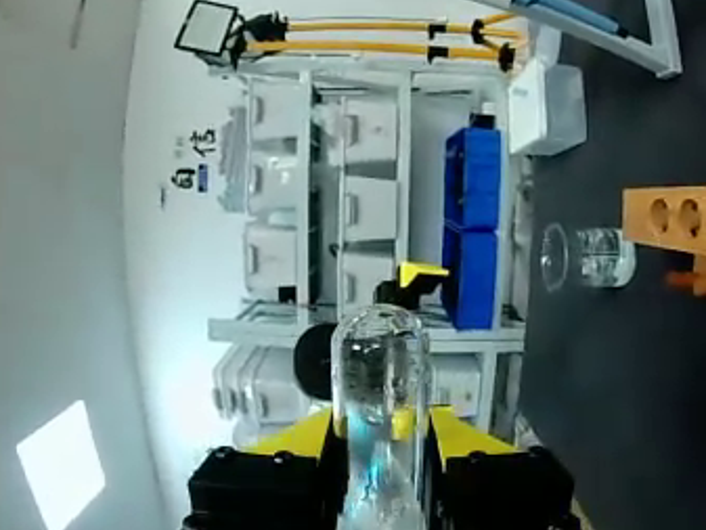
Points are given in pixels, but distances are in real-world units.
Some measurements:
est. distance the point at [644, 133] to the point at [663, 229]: 18.4 cm.
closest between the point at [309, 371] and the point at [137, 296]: The point at [309, 371].
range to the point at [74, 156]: 197.8 cm.
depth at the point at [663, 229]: 21.4 cm.
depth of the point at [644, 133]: 33.7 cm.
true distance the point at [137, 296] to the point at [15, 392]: 110.9 cm.
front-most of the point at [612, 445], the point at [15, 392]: The point at [612, 445].
